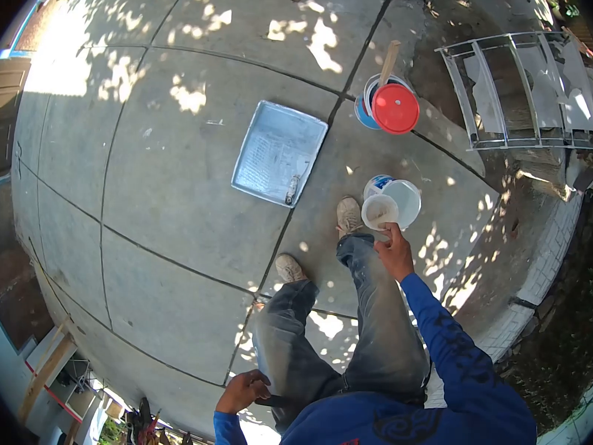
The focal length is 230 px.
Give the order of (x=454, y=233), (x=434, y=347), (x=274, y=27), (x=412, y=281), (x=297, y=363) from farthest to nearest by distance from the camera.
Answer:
(x=454, y=233)
(x=274, y=27)
(x=297, y=363)
(x=412, y=281)
(x=434, y=347)

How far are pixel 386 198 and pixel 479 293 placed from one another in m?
1.280

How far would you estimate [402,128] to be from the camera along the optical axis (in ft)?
2.198

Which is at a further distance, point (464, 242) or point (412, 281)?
point (464, 242)

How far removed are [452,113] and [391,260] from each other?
0.877 metres

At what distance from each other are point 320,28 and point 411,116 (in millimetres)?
535

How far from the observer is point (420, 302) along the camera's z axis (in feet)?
1.324

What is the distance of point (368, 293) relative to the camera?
564mm

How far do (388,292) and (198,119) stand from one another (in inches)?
36.25

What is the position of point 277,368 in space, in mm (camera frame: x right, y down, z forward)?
(-51, 369, 496)

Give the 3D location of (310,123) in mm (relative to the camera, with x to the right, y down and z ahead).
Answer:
(51, -377, 813)

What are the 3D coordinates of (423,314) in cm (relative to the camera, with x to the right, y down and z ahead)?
(25.8, 18.8, 38.8)

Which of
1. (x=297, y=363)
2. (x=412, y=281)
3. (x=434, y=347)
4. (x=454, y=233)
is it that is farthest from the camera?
(x=454, y=233)

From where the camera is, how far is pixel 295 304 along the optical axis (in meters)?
0.762

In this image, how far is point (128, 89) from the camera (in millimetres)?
740

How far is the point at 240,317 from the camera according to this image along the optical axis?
112.9 centimetres

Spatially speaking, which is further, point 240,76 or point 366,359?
point 240,76

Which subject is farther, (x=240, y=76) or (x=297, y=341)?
(x=240, y=76)

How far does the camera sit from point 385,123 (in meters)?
0.662

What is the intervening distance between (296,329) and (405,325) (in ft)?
0.945

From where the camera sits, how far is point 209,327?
1.161m

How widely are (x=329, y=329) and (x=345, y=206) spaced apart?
0.688m

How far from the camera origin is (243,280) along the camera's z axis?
3.402 ft
